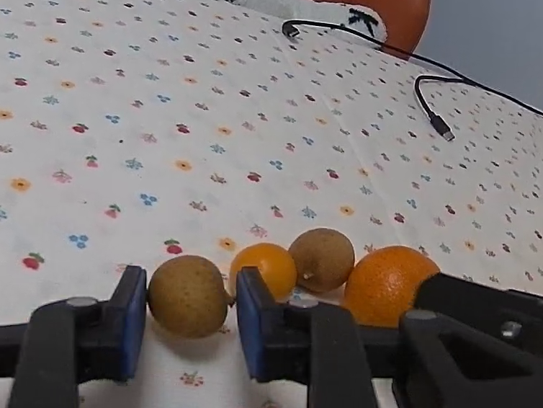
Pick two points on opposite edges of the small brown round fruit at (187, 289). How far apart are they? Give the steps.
Actual span ~ 2.4 cm
Edges: (187, 255), (187, 337)
Span in pixels = 337 - 255 = 82 px
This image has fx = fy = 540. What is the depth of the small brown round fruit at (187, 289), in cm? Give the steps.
Depth = focal length * actual span / span in pixels = 540 * 2.4 / 82 = 15.8 cm
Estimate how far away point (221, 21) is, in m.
0.427
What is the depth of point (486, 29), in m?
1.323
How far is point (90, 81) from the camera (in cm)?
28.9
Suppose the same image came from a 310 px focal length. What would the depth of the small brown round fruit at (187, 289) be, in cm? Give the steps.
Depth = focal length * actual span / span in pixels = 310 * 2.4 / 82 = 9.1 cm
